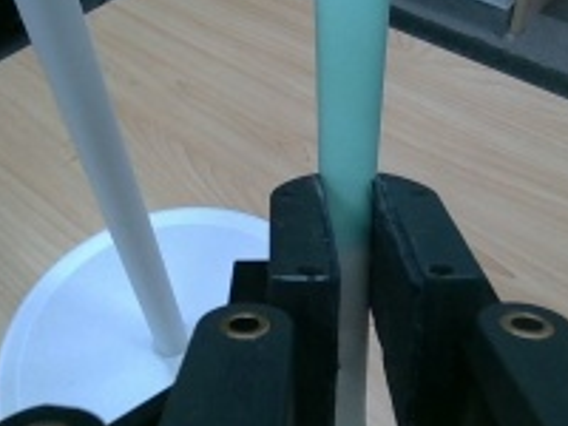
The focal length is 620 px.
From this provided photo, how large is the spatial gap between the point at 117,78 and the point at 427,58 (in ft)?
0.92

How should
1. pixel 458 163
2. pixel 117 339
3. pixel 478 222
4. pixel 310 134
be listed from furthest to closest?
pixel 310 134 > pixel 458 163 > pixel 478 222 > pixel 117 339

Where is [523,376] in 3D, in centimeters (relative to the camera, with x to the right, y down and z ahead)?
(2.4, 1.6, 6.1)

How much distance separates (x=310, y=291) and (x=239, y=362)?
1.5 cm

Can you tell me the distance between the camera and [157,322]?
0.34 meters

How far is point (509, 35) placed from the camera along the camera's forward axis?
1.56m

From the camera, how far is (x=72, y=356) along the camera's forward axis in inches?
14.41

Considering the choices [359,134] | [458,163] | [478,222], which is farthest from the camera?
[458,163]

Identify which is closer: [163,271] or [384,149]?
[163,271]

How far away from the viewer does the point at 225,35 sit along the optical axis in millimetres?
588

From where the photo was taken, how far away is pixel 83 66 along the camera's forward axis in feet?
0.68

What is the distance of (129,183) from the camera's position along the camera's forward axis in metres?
0.26

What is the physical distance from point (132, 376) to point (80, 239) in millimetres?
123

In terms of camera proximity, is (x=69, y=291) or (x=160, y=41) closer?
(x=69, y=291)

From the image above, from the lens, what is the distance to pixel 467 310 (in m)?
0.07

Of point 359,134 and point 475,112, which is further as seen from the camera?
point 475,112

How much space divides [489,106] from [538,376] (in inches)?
18.73

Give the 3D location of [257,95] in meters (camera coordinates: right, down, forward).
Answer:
(-0.023, -0.102, 0.528)

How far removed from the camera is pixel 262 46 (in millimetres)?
573

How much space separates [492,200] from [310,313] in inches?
15.28

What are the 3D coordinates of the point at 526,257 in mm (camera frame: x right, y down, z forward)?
(159, 29, 403)

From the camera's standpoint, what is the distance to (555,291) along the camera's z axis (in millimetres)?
385

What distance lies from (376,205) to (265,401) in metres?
0.05
